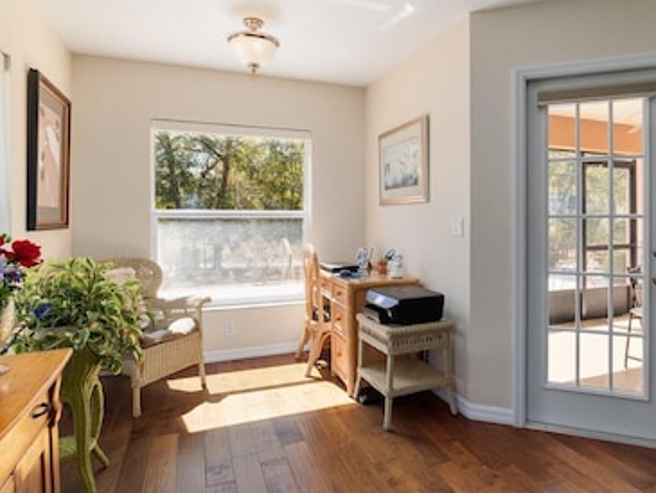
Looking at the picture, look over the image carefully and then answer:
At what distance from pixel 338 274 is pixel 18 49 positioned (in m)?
2.30

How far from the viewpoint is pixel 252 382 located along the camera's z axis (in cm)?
347

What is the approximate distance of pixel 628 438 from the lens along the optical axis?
2.35 metres

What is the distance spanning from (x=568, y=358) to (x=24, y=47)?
3.46 metres

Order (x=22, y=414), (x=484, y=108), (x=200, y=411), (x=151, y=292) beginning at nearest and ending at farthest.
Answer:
1. (x=22, y=414)
2. (x=484, y=108)
3. (x=200, y=411)
4. (x=151, y=292)

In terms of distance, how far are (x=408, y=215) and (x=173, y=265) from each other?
198 cm

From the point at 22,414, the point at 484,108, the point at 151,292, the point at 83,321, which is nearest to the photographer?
the point at 22,414

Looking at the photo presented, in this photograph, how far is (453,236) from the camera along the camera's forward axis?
2.83 m

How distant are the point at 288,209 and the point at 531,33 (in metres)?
2.46

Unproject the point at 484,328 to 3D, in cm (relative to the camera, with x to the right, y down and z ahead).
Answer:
(95, 48, 265)

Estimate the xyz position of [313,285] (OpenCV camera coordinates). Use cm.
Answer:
(-8, 29, 361)

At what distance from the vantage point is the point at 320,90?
13.3 ft

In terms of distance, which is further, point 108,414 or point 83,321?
point 108,414

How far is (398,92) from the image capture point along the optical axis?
354 cm

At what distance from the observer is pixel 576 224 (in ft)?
7.96

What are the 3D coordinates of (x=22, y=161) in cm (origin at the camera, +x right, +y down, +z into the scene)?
(-161, -48, 267)

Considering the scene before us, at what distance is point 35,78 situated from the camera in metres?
2.72

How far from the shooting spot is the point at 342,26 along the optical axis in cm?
281

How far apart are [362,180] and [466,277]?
5.88 feet

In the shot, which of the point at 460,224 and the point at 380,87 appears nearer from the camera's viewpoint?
the point at 460,224

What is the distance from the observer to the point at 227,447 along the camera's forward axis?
8.53 feet

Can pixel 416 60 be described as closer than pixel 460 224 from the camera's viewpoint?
No

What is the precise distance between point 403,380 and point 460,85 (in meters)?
1.85
